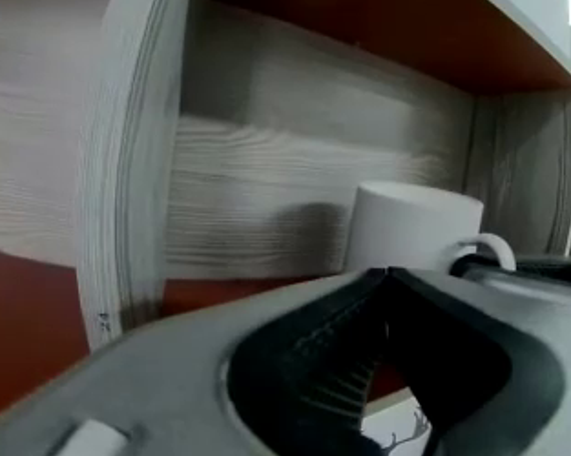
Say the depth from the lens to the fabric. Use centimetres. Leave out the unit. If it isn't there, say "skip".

skip

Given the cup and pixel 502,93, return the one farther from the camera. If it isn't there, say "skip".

pixel 502,93

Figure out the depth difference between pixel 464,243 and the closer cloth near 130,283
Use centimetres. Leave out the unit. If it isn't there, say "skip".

skip

